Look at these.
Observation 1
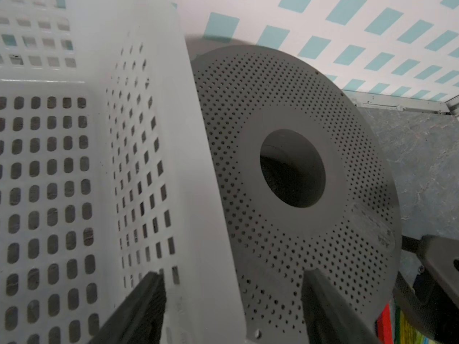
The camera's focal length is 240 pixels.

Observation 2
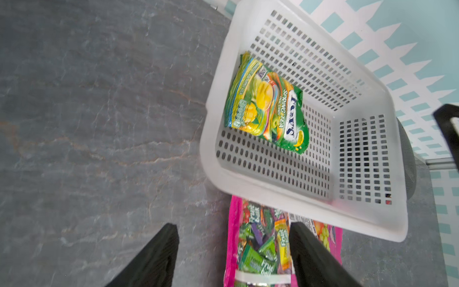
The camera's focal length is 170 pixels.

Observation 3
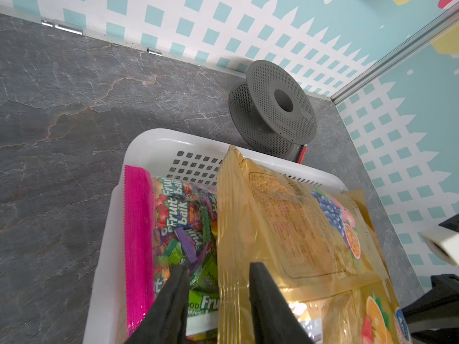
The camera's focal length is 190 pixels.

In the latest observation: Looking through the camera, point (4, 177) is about 7.3 inches away.
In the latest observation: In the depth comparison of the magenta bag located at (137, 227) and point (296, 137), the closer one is the magenta bag located at (137, 227).
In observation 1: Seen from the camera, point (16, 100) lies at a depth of 6.6 inches.
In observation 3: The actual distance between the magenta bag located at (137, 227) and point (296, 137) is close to 13.2 inches.
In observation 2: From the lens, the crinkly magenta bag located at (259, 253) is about 8.7 inches away.
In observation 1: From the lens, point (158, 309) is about 3.4 inches away.
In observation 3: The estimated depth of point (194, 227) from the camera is 6.2 inches.
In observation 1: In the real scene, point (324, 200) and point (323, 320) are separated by 4.5 inches, point to point.
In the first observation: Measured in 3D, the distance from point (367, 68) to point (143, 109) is 13.7 inches.
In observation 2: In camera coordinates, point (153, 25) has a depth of 10.1 inches.
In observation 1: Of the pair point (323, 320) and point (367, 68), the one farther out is point (367, 68).
